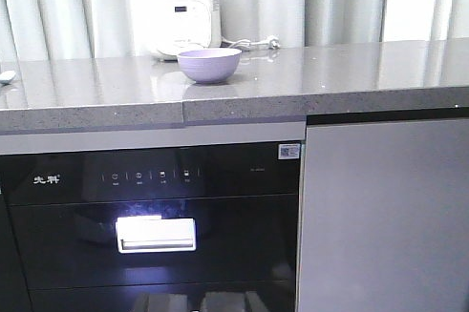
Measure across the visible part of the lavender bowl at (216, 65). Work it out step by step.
Actual size: about 11.7 cm
Edge pixels: (179, 65), (237, 65)
Apparent size = 237 - 179 = 58 px
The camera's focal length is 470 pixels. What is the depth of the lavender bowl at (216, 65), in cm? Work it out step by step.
Depth = focal length * actual size / apparent size = 470 * 11.7 / 58 = 94.8 cm
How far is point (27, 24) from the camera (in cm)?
140.8
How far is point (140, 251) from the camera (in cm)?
99.8
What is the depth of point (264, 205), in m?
0.950
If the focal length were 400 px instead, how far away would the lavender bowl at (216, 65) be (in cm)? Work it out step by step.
Depth = focal length * actual size / apparent size = 400 * 11.7 / 58 = 80.7 cm
